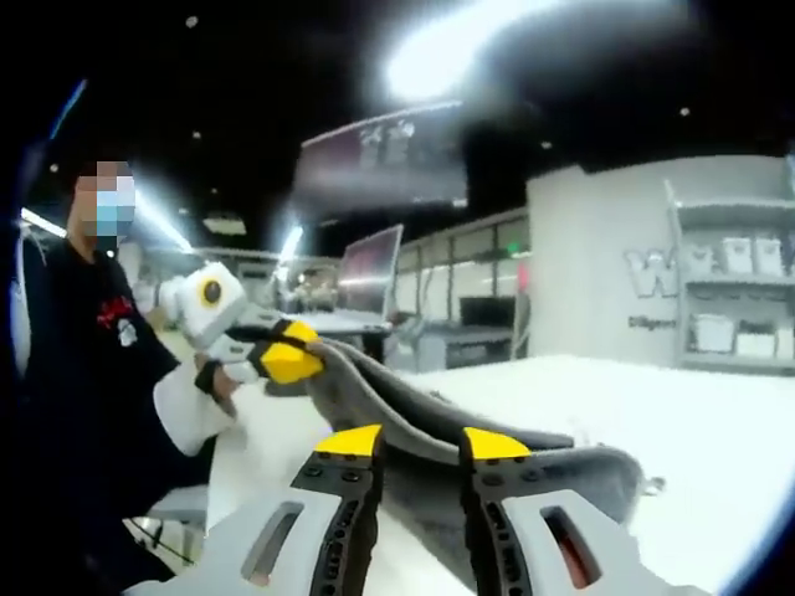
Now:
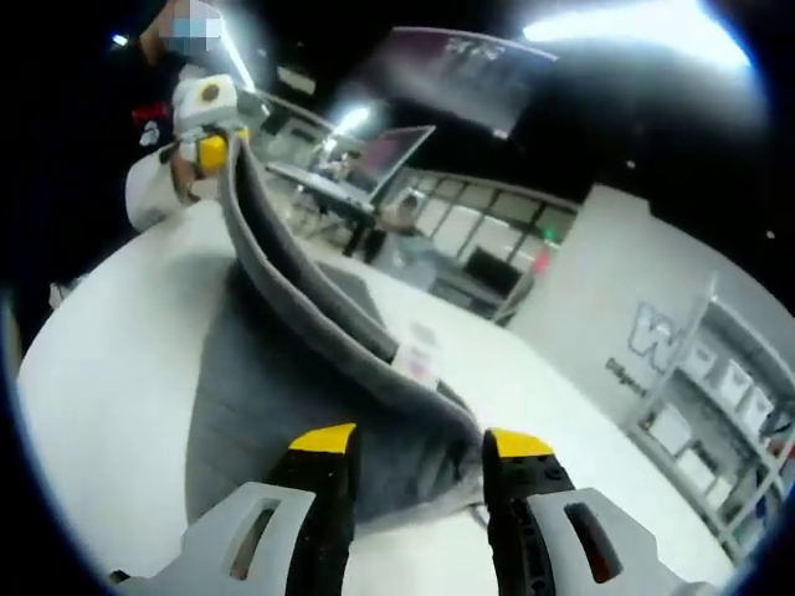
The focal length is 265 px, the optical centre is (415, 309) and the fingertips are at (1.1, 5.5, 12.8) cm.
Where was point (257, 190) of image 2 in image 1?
[377, 371]
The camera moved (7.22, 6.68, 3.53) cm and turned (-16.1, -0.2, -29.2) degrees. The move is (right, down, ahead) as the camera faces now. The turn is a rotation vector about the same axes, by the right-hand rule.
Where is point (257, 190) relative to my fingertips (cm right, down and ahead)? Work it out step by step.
In image 1: (377, 371)
Lens distortion: too large to triangulate
Depth by eye: about 14.7 cm
Right of the camera: about -11.1 cm
Down from the camera: about -8.3 cm
Offset = (right, down, depth) - fingertips = (-11.1, -8.3, 14.7) - (1.1, 5.5, 12.8) = (-12.2, -13.8, 1.9) cm
Is that point where the fingertips would close? no
